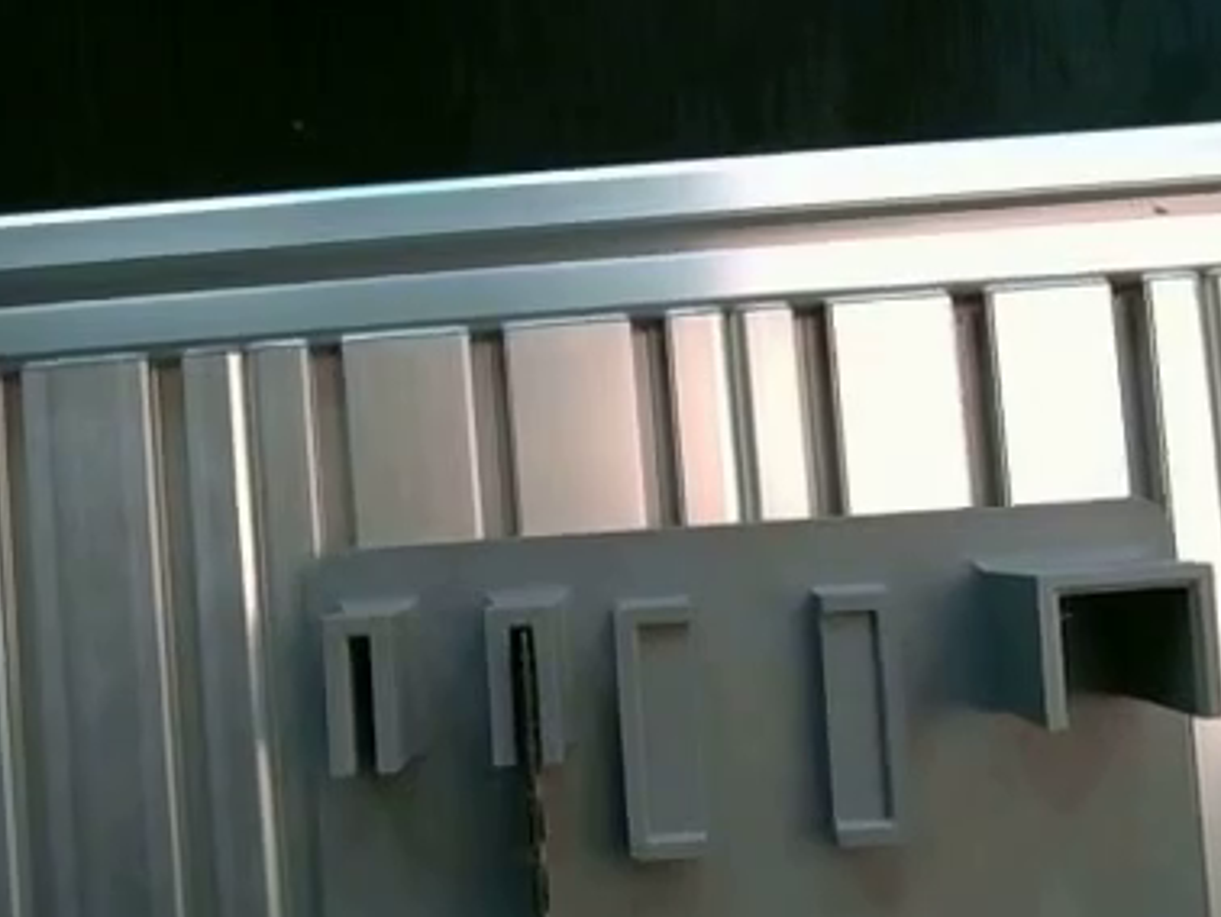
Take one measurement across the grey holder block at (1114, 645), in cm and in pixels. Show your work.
Actual span ≈ 4.9 cm
Edge pixels: (986, 645), (1216, 645)
Span in pixels = 1216 − 986 = 230 px
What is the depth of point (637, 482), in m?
0.312
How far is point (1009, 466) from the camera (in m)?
0.312
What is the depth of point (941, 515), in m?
0.307
